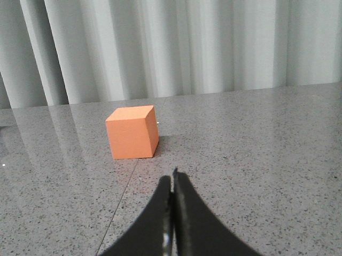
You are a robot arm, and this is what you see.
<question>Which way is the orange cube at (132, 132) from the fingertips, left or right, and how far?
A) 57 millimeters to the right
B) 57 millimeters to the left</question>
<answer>B</answer>
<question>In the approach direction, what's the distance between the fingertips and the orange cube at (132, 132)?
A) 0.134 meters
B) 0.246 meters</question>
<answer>B</answer>
